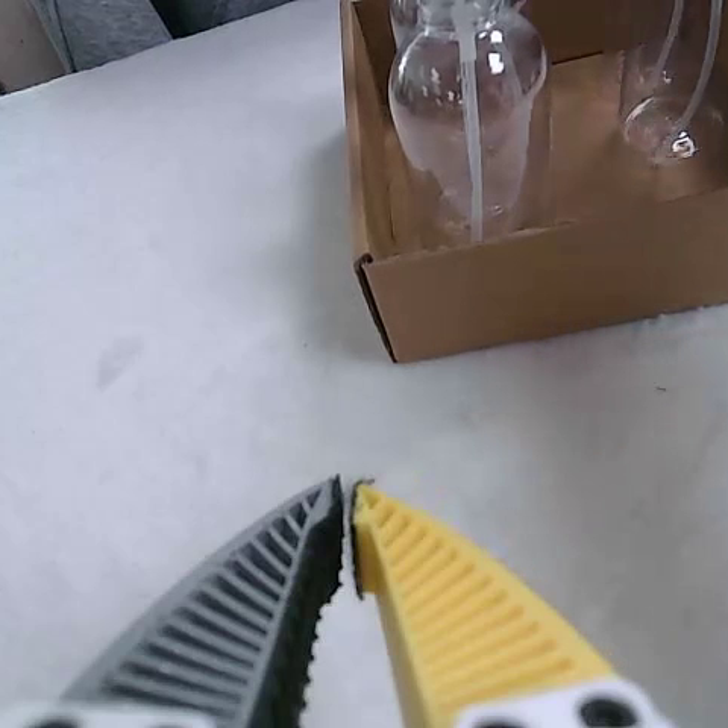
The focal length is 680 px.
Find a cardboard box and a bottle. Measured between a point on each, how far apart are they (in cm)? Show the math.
Cardboard box: at (631, 243), depth: about 22.0 cm
Bottle: at (469, 75), depth: about 18.2 cm
Gap in the image plane: about 6.8 cm
Depth gap = 22.0 - 18.2 = 3.8 cm
Total distance = sqrt(gap in the image plane^2 + depth gap^2) = sqrt(6.8^2 + 3.8^2) = 7.8 cm
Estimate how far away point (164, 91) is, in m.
0.410
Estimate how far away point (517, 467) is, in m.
0.227
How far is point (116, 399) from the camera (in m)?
0.282
